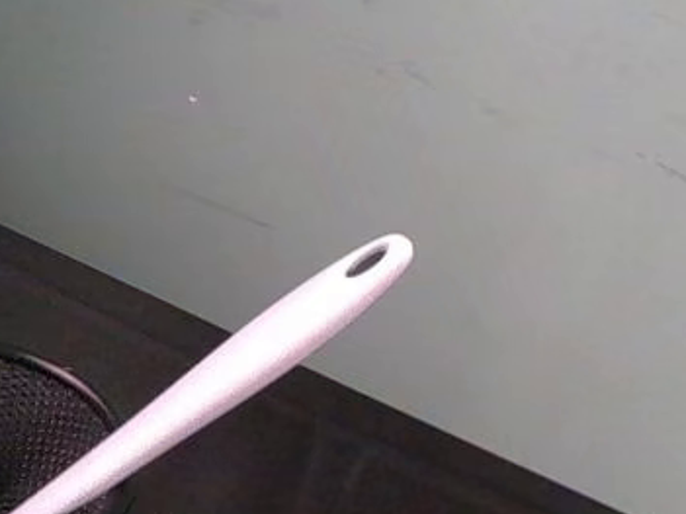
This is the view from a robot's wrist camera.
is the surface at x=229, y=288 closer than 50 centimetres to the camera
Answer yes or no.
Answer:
No.
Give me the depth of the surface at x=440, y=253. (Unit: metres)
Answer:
Looking through the camera, the surface at x=440, y=253 is about 0.731 metres away.
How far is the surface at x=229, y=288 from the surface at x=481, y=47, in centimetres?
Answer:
The distance from the surface at x=229, y=288 to the surface at x=481, y=47 is 34.2 centimetres.
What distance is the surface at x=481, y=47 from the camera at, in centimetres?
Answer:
The surface at x=481, y=47 has a depth from the camera of 66.9 centimetres.
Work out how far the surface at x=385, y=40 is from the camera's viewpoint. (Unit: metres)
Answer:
Seen from the camera, the surface at x=385, y=40 lies at a depth of 0.688 metres.
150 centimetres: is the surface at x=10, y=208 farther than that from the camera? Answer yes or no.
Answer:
No.
